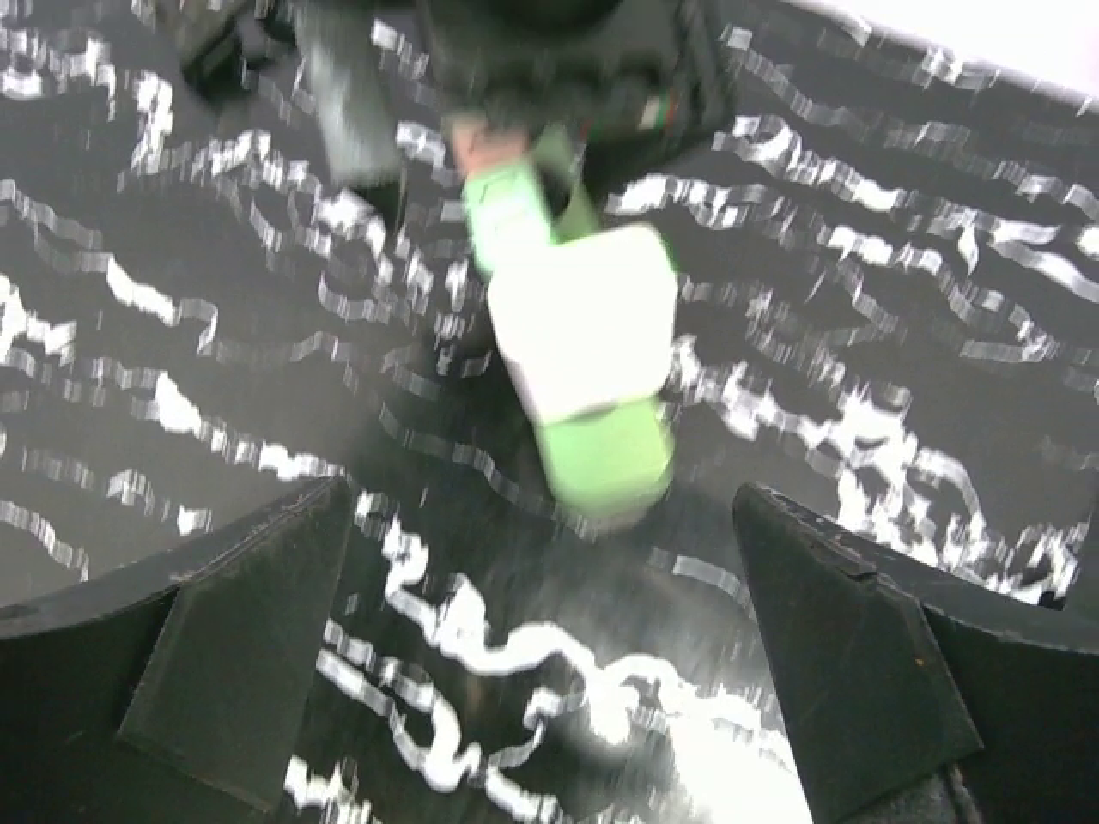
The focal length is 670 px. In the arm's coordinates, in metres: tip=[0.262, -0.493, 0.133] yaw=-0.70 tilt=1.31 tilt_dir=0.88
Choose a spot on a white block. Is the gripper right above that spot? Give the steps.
White block: pixel (581, 313)
Going straight down, the gripper lands at: (544, 601)
Offset right in the image ≈ 0.009 m
Offset up in the image ≈ 0.069 m
Image right, in the arm's axes = (cos(yaw), sin(yaw)) = (cos(-0.70), sin(-0.70)) = (0.765, -0.644)
Image up, in the arm's axes = (-sin(yaw), cos(yaw)) = (0.644, 0.765)
Move = offset right × image right + offset up × image up = 0.009 × (0.765, -0.644) + 0.069 × (0.644, 0.765) = (0.051, 0.047) m
Goal = tip + move = (0.262, -0.493) + (0.051, 0.047) = (0.313, -0.446) m
Distance to move = √(0.051² + 0.047²) = 0.069 m
Lined up (within 0.02 m)? 0.069 ≥ 0.02, so no
